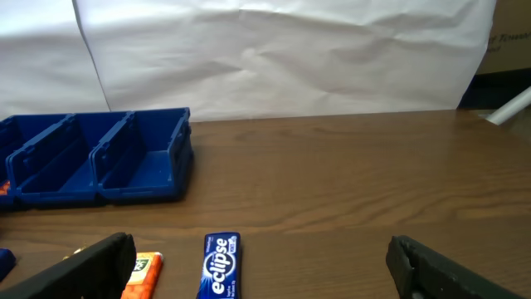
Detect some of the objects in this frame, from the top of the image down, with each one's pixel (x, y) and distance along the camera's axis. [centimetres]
cardboard box: [509, 41], 66.5 cm
white tube: [522, 100], 71.2 cm
blue plastic bin: [15, 130], 44.6 cm
blue plastic bin: [148, 154], 48.7 cm
dark blue object: [67, 159], 42.9 cm
blue plastic bin: [53, 167], 39.8 cm
blue eclipse gum pack: [221, 274], 25.2 cm
orange tic tac box: [143, 281], 26.0 cm

